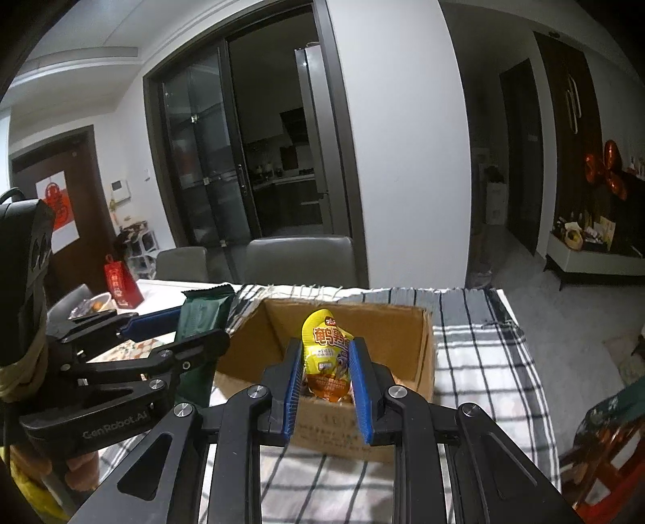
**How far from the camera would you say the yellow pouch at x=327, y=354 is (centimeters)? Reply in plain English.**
Relative to the camera, the yellow pouch at x=327, y=354 sits at a depth of 11.1cm.

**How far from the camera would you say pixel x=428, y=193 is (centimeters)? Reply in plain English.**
Relative to the camera, pixel x=428, y=193 sits at a depth of 115.0cm.

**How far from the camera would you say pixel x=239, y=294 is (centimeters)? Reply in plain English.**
Relative to the camera, pixel x=239, y=294 sits at a depth of 69.9cm.

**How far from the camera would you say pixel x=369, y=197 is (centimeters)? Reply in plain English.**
Relative to the camera, pixel x=369, y=197 sits at a depth of 125.4cm.

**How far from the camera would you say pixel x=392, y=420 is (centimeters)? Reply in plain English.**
Relative to the camera, pixel x=392, y=420 sits at a depth of 6.8cm.

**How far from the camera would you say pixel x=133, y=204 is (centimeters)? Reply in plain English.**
Relative to the camera, pixel x=133, y=204 sits at a depth of 174.8cm.

